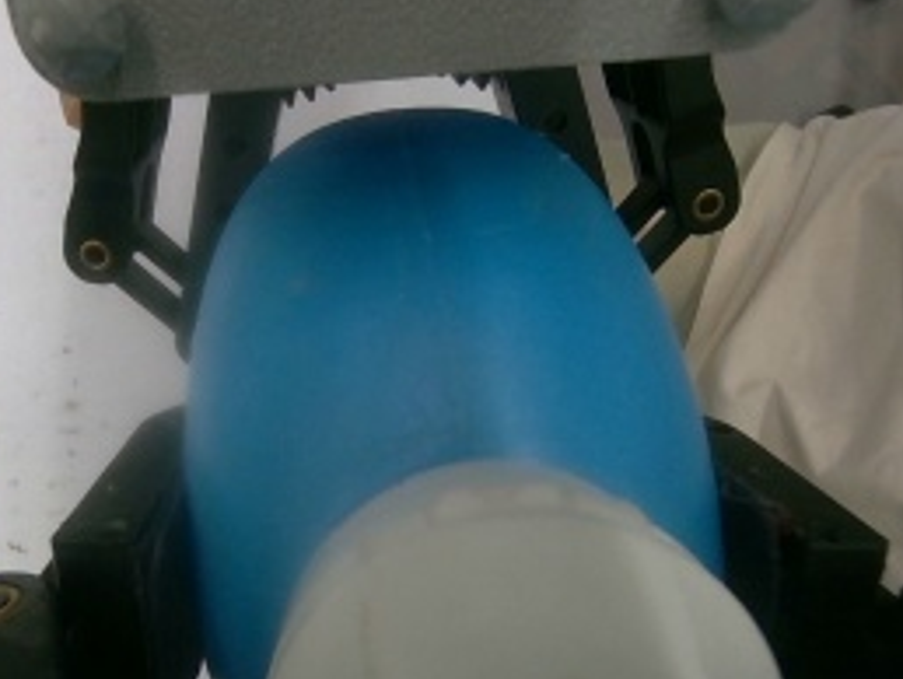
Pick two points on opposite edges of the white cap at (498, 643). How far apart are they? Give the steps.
True span ≈ 3.7 cm
Edge pixels: (281, 643), (761, 643)
Span in the image = 761 − 281 = 480 px
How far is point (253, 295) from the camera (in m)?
0.085
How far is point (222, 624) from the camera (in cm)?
8.0
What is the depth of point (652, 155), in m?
0.120
